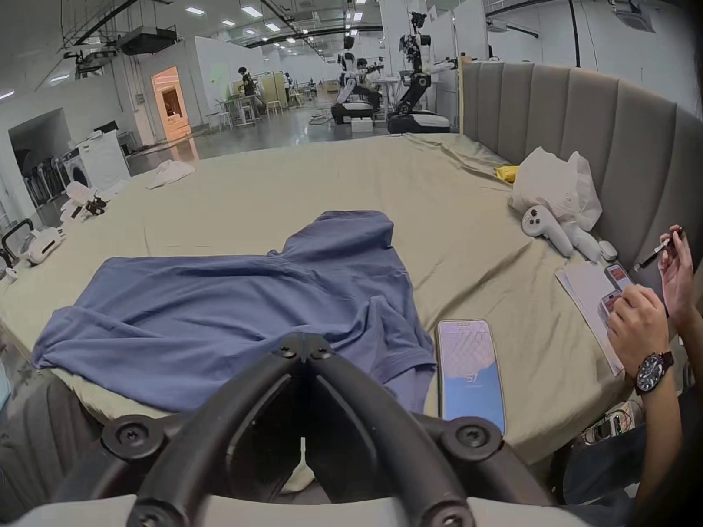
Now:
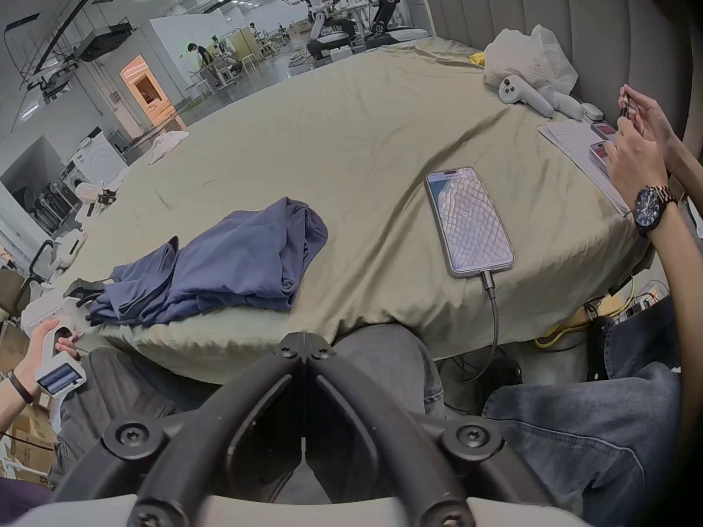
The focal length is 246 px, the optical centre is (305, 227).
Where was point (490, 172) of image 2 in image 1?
[501, 326]
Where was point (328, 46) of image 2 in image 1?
[351, 113]
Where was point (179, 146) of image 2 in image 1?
[181, 181]
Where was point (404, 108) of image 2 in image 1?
[425, 222]
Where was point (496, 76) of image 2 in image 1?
[524, 202]
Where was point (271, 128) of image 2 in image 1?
[279, 201]
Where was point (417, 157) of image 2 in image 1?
[431, 294]
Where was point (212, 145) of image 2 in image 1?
[214, 196]
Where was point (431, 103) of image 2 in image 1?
[453, 222]
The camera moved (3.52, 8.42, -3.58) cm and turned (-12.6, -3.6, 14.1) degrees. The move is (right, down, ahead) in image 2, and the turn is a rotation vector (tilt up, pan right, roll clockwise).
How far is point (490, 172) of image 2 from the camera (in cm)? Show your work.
Match in image 1: (501, 326)
Lens distortion: too large to triangulate
Depth ≈ 27.1 cm
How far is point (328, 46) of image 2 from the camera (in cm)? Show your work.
Match in image 1: (351, 113)
Lens distortion: too large to triangulate
Depth ≈ 321.0 cm
